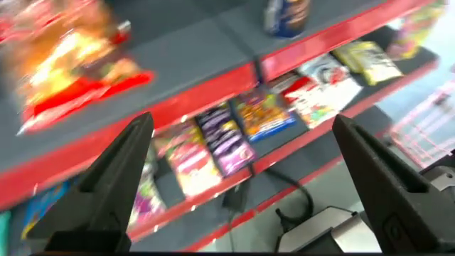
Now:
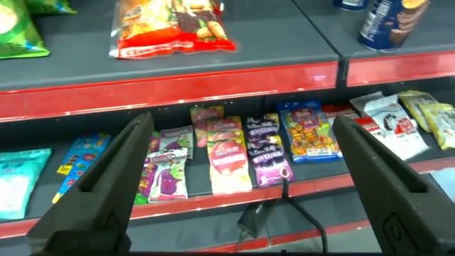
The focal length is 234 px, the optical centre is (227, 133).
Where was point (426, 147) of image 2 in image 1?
[360, 88]
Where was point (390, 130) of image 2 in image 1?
[326, 83]
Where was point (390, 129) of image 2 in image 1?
[326, 81]
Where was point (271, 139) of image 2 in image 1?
[225, 126]
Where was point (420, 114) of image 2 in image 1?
[348, 59]
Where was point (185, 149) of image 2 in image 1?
[148, 164]
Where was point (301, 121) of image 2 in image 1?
[247, 100]
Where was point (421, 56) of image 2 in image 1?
[323, 33]
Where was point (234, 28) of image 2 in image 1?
[146, 51]
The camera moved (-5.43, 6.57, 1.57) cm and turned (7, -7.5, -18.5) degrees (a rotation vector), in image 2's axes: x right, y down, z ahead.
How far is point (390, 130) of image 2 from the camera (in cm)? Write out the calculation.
In image 1: (326, 83)
Lens distortion: small
Corrected for the turn = (326, 83) rotated by (-7, 7.5, 18.5) degrees = (370, 150)
Shift in x = 370 - 390 = -20 px
Pixels from centre = 370 - 227 = 143 px
Depth = (focal length * move right - pixels from centre * move ahead) / shift = (234 * (-5.43) - 143 * 1.57) / (-20) = (-1270.62 - 224.51) / (-20) = -1495.13 / (-20) = 74.8 cm
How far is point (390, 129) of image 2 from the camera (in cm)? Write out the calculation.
In image 1: (326, 81)
Lens distortion: small
Corrected for the turn = (326, 81) rotated by (-7, 7.5, 18.5) degrees = (370, 148)
Shift in x = 370 - 390 = -20 px
Pixels from centre = 370 - 227 = 143 px
Depth = (focal length * move right - pixels from centre * move ahead) / shift = (234 * (-5.43) - 143 * 1.57) / (-20) = (-1270.62 - 224.51) / (-20) = -1495.13 / (-20) = 74.8 cm
